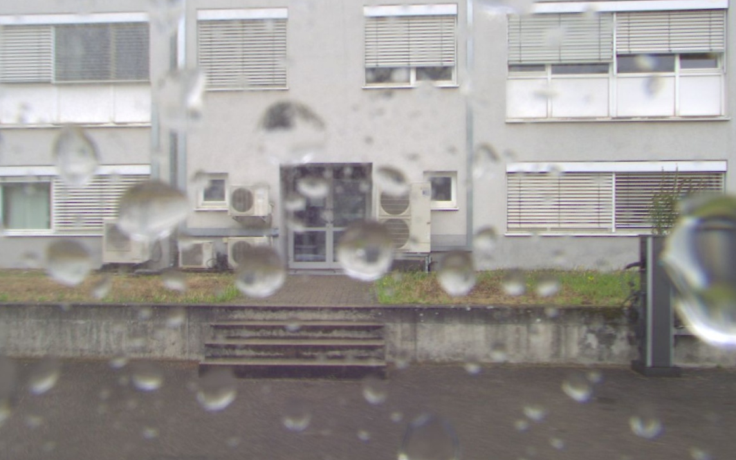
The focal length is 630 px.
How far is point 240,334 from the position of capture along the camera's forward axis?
7.11 metres

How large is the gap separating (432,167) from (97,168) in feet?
22.9

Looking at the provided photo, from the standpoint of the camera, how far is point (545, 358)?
24.4 ft

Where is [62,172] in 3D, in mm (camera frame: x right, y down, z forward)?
(-6455, -1181, 12877)

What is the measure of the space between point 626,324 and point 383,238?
5605mm

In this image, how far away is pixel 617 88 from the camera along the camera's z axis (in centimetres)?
1316

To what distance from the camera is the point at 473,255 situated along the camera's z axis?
42.5 ft

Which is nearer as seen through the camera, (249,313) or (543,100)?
(249,313)

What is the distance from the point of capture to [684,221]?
9143 millimetres

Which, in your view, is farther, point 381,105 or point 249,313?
point 381,105

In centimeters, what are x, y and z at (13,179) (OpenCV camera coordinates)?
(-754, -103, 1285)

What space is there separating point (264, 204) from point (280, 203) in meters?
0.72

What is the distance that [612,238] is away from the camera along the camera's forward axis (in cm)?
1297

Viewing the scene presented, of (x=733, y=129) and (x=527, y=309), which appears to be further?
(x=733, y=129)

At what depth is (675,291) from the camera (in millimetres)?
7005

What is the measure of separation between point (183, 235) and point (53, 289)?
417 centimetres

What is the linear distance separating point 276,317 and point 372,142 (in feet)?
20.5

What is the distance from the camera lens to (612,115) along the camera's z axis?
13.2 m

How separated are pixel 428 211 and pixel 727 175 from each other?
19.7 ft

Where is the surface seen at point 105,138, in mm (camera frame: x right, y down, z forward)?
(-5486, -1851, 12823)

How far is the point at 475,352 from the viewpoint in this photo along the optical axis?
292 inches
